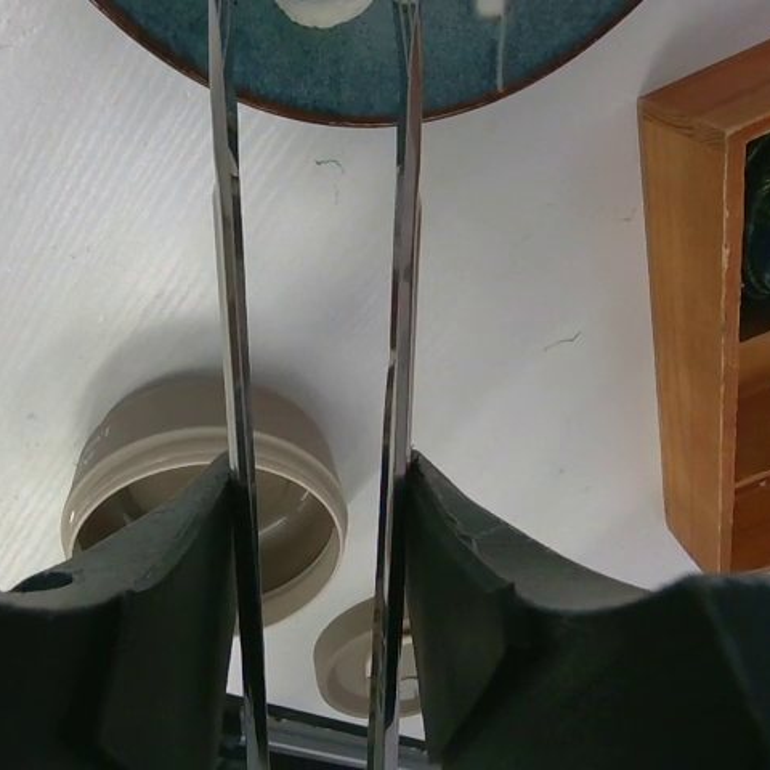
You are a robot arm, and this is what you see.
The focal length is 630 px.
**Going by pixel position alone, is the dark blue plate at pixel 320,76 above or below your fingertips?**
above

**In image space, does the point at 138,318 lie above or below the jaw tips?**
above

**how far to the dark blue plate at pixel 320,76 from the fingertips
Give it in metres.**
0.112

